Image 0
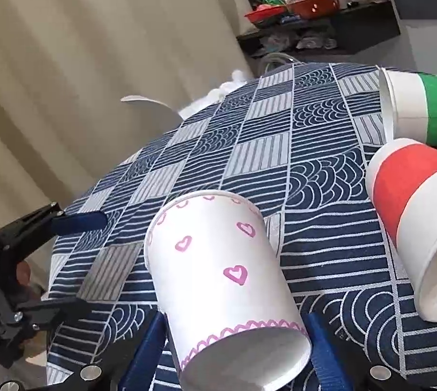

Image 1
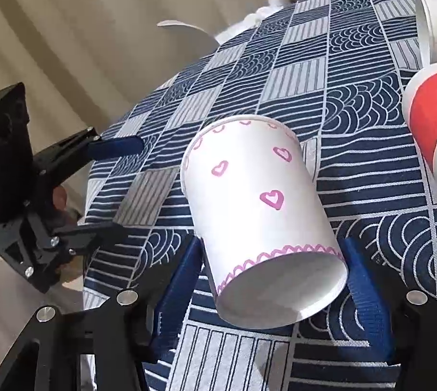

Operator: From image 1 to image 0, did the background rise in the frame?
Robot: no
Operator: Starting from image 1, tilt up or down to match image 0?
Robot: up
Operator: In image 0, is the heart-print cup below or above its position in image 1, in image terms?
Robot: below
